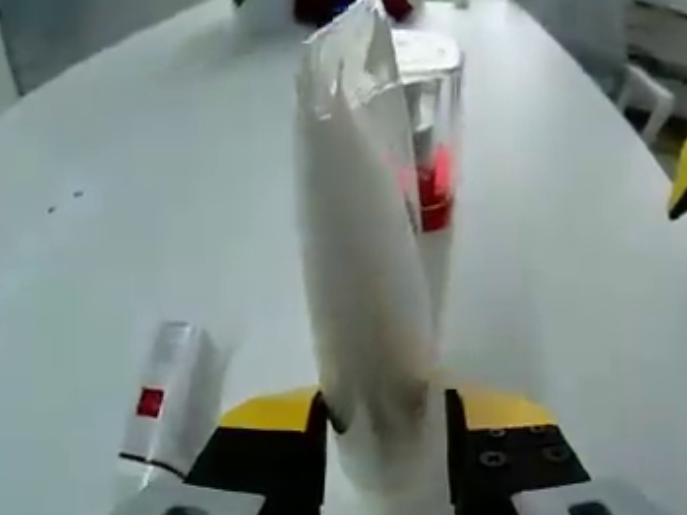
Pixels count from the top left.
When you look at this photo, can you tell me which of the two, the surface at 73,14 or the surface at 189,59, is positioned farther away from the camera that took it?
The surface at 73,14.
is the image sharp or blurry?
It's fairly blurry, with soft edges and little fine detail.
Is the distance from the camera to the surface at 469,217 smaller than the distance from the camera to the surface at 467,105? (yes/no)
Yes.
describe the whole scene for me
A gripper with yellow and black fingers is over a white table, with a tall pale wrapped item between the fingers. A clear container with something red in it stands behind that item, and a whitish tube-like item with a red square lies to the left. Further back there's a dark red object and what looks like a white chair off to the right.
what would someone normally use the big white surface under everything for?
Putting things on, like a table
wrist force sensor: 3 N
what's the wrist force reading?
3 N
